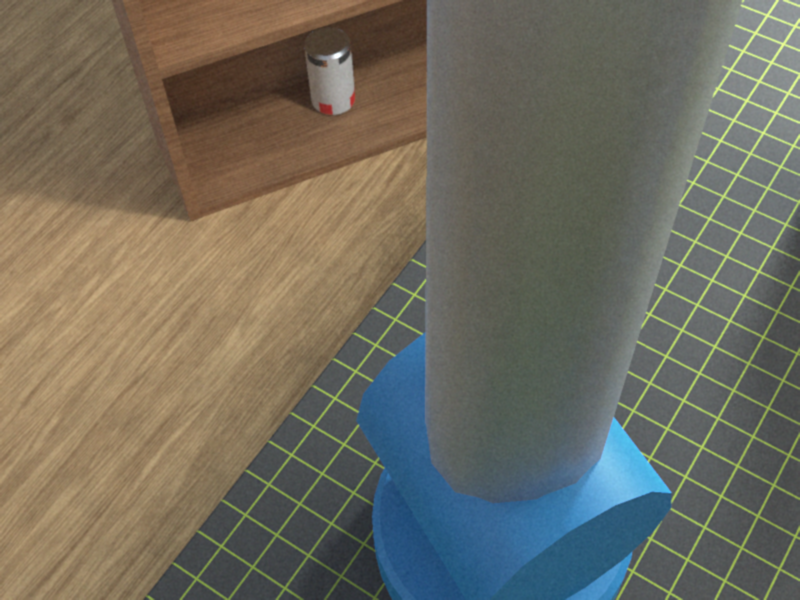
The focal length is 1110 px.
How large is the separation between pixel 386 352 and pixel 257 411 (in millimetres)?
773

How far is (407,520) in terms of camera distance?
0.58 m

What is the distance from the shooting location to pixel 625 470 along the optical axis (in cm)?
48.3

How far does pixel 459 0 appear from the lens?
0.27 metres

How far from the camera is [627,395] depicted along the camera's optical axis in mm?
661

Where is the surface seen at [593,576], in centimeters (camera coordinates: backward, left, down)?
(-54.3, -9.4, 13.5)

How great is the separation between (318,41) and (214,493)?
0.66 m

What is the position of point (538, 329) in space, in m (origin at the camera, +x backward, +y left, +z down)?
(-0.358, -0.045, 0.009)

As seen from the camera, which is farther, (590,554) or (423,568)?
(423,568)

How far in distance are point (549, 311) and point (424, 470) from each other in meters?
0.17

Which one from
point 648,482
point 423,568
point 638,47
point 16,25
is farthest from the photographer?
point 16,25

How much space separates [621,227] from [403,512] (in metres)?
0.31

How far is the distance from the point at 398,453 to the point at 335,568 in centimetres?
12.5

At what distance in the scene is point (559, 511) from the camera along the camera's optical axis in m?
0.47

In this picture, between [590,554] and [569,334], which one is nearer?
[569,334]

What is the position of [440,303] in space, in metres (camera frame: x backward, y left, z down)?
(-0.385, -0.014, 0.001)

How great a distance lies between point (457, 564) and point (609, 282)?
0.20 meters

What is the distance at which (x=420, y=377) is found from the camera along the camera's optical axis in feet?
1.67

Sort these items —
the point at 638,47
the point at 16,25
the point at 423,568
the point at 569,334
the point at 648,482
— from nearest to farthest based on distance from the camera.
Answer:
the point at 638,47, the point at 569,334, the point at 648,482, the point at 423,568, the point at 16,25

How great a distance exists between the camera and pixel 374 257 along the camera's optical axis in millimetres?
1554

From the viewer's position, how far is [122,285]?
1.54 metres

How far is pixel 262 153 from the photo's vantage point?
5.383ft

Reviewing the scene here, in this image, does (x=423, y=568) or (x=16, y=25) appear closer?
(x=423, y=568)
